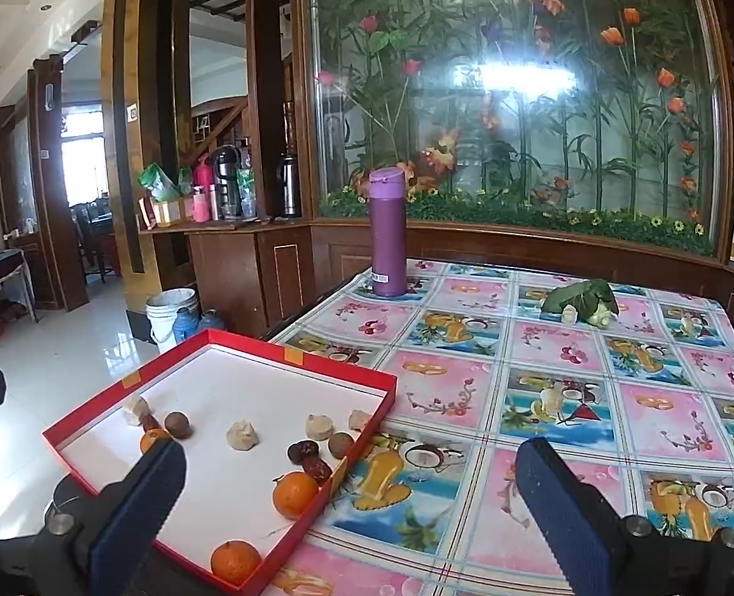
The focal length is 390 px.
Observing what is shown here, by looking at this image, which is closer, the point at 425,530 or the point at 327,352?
the point at 425,530

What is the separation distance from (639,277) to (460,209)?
2.510 feet

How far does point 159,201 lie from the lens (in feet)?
5.954

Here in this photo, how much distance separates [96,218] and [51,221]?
1.030m

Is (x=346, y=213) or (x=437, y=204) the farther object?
(x=346, y=213)

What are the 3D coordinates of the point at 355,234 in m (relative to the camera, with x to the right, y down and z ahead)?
(-0.045, -0.266, 1.613)

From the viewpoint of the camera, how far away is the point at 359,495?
274 mm

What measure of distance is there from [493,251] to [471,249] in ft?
0.284

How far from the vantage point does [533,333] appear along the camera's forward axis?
53.4 cm

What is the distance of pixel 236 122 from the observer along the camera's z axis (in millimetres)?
1948

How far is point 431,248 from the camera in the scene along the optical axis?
4.954 ft

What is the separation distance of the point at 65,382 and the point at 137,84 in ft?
5.781

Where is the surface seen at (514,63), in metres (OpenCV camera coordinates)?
(0.565, -0.906, 1.225)

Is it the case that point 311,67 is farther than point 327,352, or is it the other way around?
point 311,67

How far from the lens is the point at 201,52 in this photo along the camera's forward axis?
12.945ft

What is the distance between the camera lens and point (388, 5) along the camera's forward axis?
128.0cm

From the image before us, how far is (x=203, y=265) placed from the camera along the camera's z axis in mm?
1787
